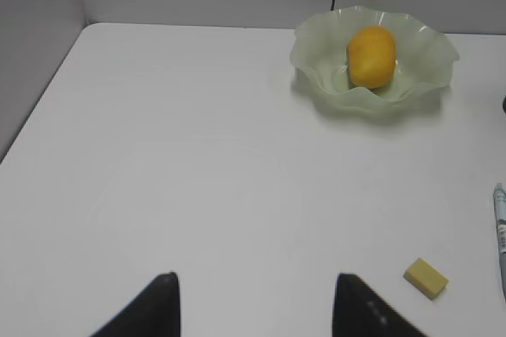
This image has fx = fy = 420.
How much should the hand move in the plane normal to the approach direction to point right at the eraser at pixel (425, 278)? 15.5 centimetres to the right and 13.4 centimetres down
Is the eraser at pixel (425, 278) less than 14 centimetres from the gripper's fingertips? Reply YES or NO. NO
